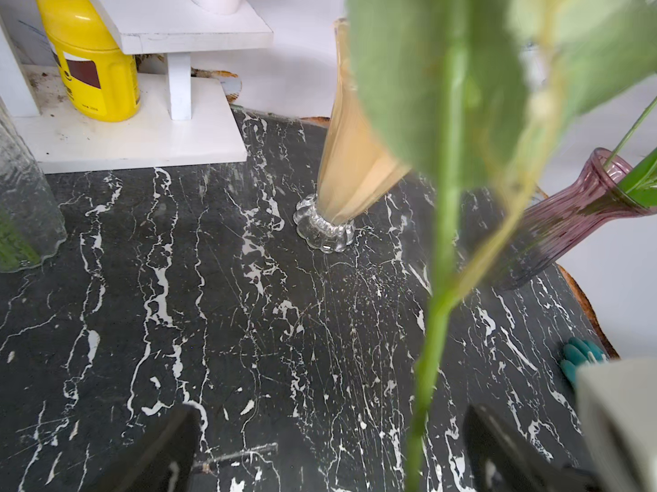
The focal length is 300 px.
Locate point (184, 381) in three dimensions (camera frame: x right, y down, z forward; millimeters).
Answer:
(-133, 119, 284)

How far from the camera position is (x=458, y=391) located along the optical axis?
380mm

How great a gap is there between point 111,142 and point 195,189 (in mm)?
101

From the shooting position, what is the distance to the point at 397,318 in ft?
1.31

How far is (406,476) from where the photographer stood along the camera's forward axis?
0.987 ft

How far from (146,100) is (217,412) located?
1.231 ft

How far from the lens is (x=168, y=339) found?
0.30 meters

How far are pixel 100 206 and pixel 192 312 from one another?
15.3 cm

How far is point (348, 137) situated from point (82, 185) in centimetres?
29.9

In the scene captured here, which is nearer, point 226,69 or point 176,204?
point 176,204

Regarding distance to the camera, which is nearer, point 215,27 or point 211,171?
point 215,27

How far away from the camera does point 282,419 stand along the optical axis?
0.30 meters

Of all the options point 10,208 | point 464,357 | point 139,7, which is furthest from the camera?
point 464,357

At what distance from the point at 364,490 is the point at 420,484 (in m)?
0.06

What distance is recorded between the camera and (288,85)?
513 millimetres

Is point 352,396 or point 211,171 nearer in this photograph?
point 352,396

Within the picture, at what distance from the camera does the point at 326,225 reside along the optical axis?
404 millimetres

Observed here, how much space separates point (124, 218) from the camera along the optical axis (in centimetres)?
34.0

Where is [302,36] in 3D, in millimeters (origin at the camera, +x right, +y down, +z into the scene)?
(-39, -291, 454)

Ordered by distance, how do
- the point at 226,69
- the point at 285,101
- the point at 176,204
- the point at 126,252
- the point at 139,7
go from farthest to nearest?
the point at 285,101 → the point at 226,69 → the point at 176,204 → the point at 126,252 → the point at 139,7

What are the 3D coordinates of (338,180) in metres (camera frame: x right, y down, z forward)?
(0.010, -0.065, 0.326)

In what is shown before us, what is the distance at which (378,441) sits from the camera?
317 mm

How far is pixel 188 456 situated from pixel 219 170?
0.37 m
